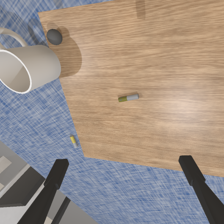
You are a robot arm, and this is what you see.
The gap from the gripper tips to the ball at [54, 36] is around 24.4 cm.
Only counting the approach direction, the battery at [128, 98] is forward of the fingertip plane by 17.7 cm.
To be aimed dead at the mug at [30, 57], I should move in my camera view up.
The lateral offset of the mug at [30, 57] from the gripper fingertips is 15.4 cm to the left.
